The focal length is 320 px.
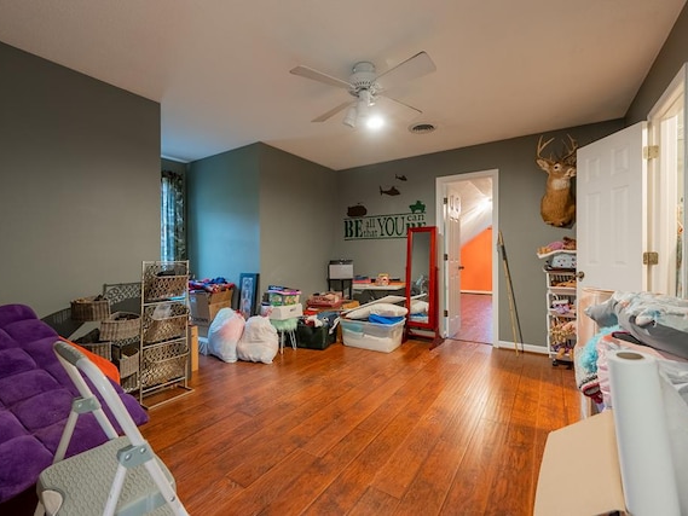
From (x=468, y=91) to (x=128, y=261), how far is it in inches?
127

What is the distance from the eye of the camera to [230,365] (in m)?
3.26

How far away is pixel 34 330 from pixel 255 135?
9.03 feet

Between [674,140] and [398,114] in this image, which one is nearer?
[674,140]

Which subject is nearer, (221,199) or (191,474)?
(191,474)

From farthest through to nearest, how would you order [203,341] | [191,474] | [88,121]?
[203,341] → [88,121] → [191,474]

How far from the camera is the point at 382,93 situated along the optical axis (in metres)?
2.67

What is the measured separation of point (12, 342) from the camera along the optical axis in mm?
1618

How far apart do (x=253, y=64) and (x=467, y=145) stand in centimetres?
282

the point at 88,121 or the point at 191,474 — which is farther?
the point at 88,121

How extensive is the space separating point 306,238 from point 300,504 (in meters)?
3.51

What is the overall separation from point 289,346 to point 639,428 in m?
3.74

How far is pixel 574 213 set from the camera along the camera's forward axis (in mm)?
3312

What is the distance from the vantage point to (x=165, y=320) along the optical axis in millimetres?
2563

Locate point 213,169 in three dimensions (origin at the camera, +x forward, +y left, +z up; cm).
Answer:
(442, 181, 122)

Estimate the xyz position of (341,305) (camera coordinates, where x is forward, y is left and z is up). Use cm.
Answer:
(435, 3, -65)

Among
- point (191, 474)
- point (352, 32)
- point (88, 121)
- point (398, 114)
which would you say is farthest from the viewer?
point (398, 114)

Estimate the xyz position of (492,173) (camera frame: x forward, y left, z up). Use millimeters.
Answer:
(3866, -1835, 1044)

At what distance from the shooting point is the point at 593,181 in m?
2.74

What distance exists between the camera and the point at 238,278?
412 centimetres

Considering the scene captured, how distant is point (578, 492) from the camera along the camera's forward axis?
0.65m

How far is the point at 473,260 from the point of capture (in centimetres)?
870

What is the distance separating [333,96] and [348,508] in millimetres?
2863
